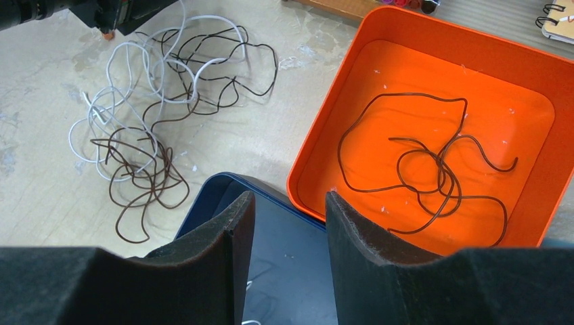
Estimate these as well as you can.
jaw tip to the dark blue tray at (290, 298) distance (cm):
17.7
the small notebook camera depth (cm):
23.9
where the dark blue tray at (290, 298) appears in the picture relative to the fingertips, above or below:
below
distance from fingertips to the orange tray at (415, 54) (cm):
22.1
